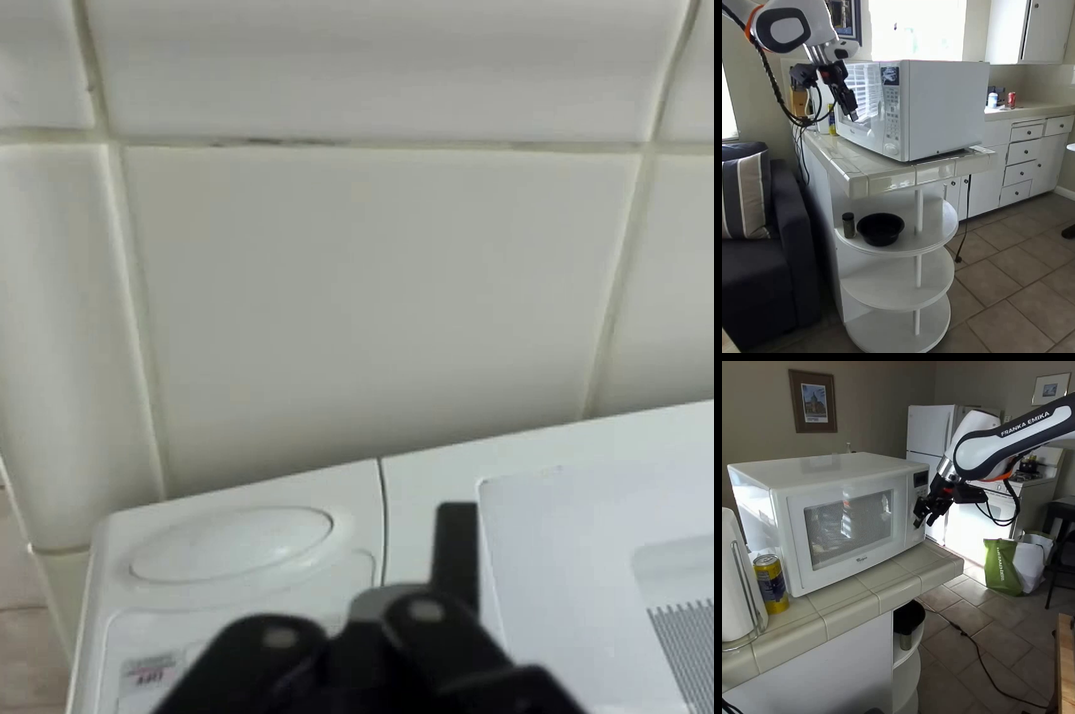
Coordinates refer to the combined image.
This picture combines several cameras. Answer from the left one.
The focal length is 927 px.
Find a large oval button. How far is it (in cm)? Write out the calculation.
Location: (231, 542)
Opposite edges: (127, 559), (334, 527)
Apparent size = sqrt((334 - 127)^2 + (559 - 527)^2) = 209 px
Physical size ≈ 6.5 cm
Depth = focal length * physical size / apparent size = 927 * 6.5 / 209 = 28.8 cm
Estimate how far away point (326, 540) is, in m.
0.29
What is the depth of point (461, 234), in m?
0.28
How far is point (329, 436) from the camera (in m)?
0.33
